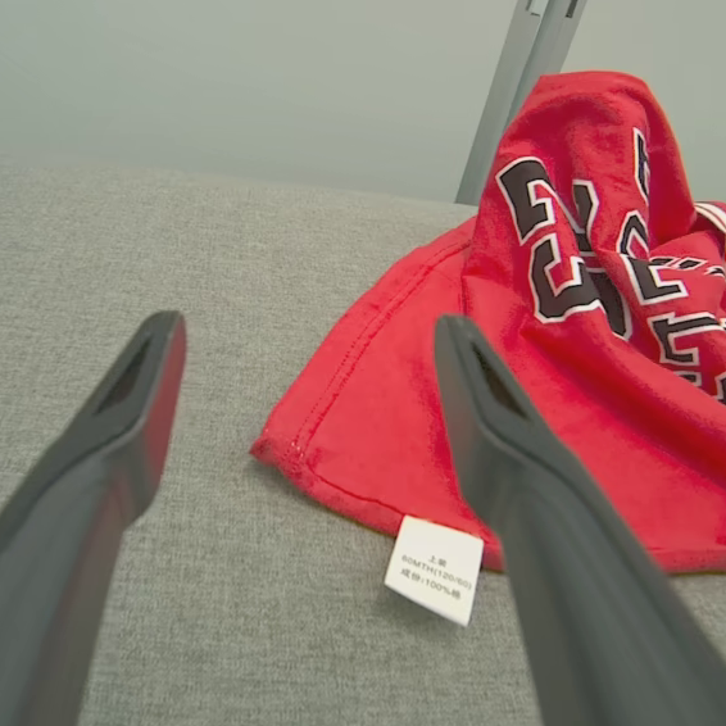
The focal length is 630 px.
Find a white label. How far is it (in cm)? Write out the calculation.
Pixel: (434, 566)
Endpoints: (392, 556), (476, 583)
Apparent span = sqrt((476 - 392)^2 + (583 - 556)^2) = 88 px
Actual span ≈ 2.6 cm
Depth = focal length * actual span / apparent span = 630 * 2.6 / 88 = 18.6 cm
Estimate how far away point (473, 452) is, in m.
0.079
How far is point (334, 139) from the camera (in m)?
0.732
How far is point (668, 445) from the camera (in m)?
0.250
